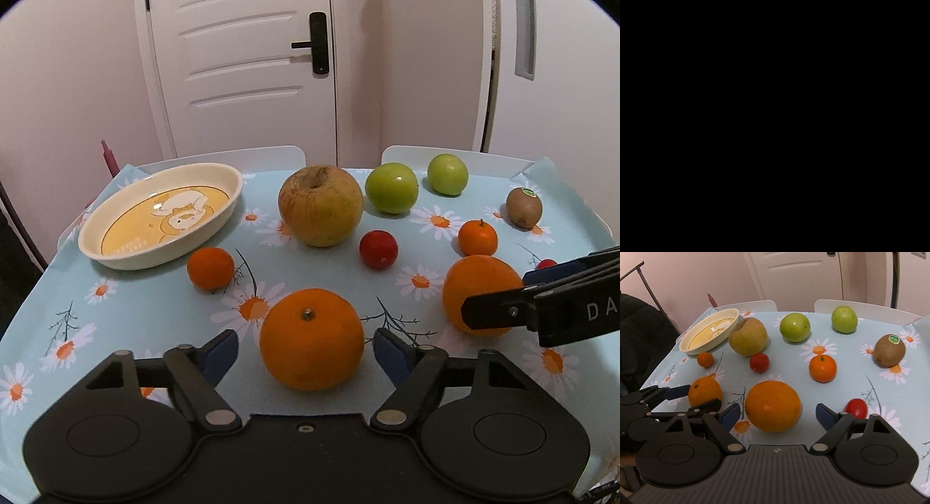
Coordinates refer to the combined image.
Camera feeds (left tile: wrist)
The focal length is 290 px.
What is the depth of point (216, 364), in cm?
11.9
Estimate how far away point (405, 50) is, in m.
0.63
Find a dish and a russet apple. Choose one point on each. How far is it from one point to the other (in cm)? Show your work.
Dish: at (162, 216), depth ≈ 31.1 cm
Russet apple: at (321, 205), depth ≈ 21.7 cm
Offset across the image ≈ 18.3 cm
Depth offset = 31.1 − 21.7 = 9.4 cm
Total distance = √(offset across the image² + depth offset²) = √(18.3² + 9.4²) = 20.6 cm
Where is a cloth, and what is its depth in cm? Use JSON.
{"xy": [115, 310], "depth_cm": 21.2}
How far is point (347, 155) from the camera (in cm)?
122.2
